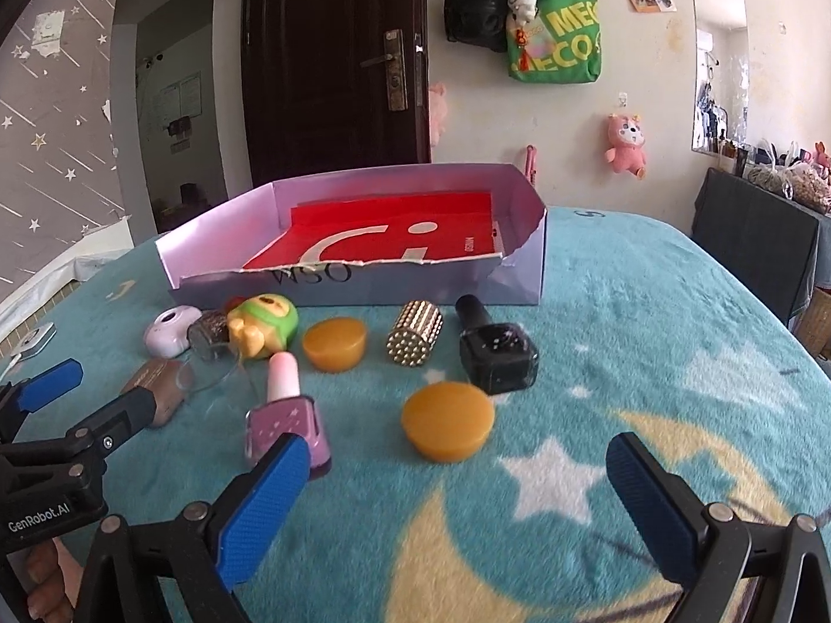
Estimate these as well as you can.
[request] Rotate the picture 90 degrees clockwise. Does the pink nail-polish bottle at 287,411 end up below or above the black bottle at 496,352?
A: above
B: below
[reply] A
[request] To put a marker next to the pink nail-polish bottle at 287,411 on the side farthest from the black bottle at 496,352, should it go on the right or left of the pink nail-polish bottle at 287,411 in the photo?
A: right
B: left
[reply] B
